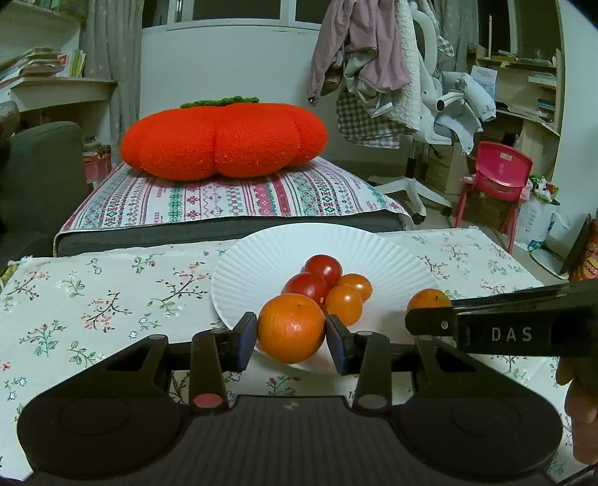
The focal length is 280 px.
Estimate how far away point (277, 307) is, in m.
0.151
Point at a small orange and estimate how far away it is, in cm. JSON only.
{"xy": [291, 328], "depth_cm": 14.1}
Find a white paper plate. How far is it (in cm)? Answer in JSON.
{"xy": [256, 267], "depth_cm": 28.0}
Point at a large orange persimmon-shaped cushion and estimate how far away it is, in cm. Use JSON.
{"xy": [237, 140], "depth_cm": 34.4}
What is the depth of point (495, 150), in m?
0.943
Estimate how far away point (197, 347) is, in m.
0.091
